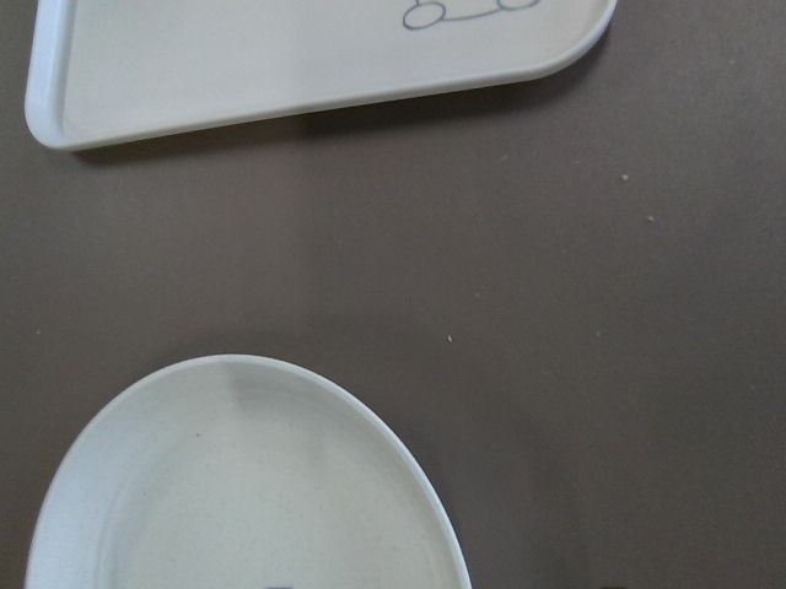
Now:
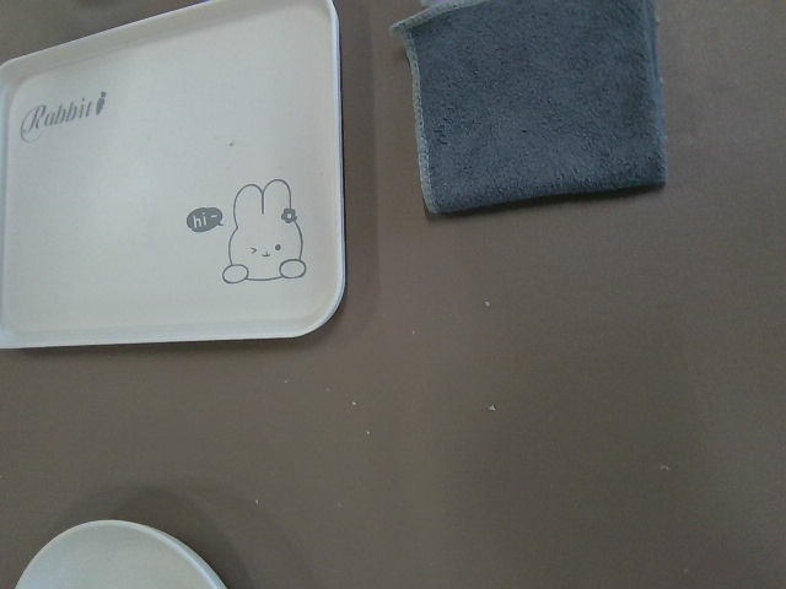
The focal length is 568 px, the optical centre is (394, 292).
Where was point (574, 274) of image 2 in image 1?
out of view
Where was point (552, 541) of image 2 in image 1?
out of view
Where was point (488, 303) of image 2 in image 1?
out of view
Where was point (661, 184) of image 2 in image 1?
out of view
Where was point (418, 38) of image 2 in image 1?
out of view
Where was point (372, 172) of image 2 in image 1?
out of view
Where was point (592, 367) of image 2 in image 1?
out of view
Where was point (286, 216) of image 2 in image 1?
out of view
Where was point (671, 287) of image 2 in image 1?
out of view
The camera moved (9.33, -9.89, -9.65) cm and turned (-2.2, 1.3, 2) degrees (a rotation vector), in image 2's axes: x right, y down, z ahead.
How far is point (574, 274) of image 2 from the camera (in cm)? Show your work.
Same point in image 1: out of view, so can't triangulate
Depth ≈ 29.3 cm
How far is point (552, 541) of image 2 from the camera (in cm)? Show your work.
Same point in image 1: out of view, so can't triangulate
Depth ≈ 28.7 cm
